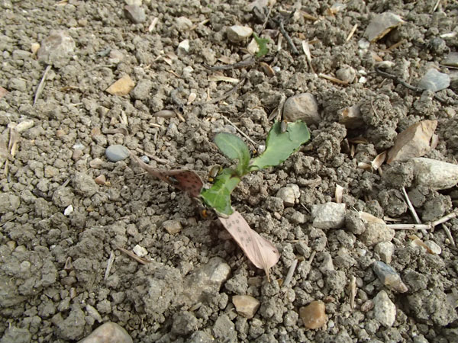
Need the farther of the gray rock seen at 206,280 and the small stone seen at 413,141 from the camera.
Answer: the small stone
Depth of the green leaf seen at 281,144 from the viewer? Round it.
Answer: 8 inches
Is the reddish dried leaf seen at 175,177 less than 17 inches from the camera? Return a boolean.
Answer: true
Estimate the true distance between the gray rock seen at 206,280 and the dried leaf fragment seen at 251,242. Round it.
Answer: 1 inch
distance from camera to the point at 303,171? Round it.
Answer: 8 inches
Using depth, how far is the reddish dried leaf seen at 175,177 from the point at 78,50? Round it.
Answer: 4 inches
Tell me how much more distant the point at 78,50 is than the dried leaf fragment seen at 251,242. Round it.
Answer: 3 inches
